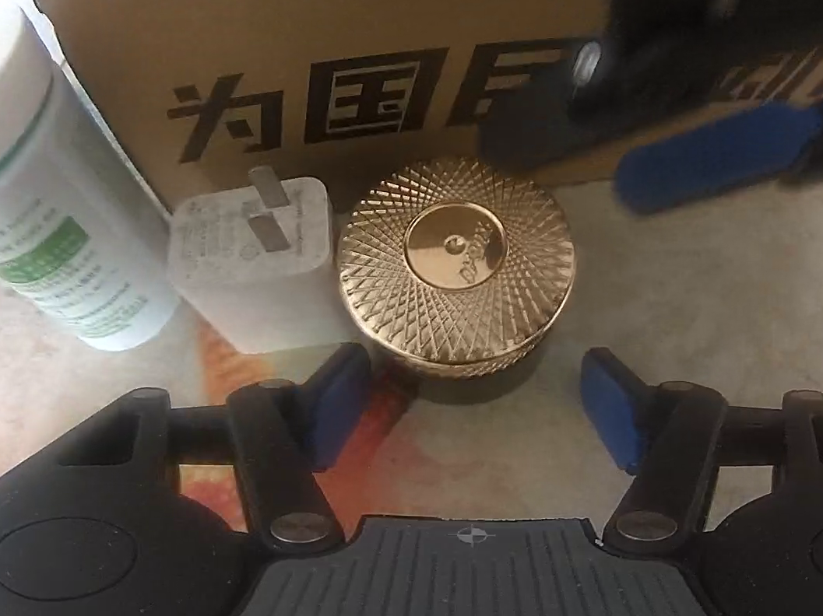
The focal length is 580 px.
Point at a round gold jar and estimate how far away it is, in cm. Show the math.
Pixel: (456, 266)
Edge pixels: (351, 217), (556, 315)
Span in pixels = √((556 - 351)² + (315 - 217)²) = 227 px
True span ≈ 5.6 cm
Distance from the camera = focal length × true span / span in pixels = 580 × 5.6 / 227 = 14.3 cm
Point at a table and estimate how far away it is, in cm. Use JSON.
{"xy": [746, 316], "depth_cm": 17.8}
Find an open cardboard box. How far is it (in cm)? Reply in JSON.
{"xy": [347, 21], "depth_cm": 12.7}
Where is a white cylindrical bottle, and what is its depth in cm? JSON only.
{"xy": [16, 208], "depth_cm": 10.4}
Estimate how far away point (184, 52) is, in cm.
12.5
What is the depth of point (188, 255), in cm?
13.5
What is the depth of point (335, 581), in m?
0.053
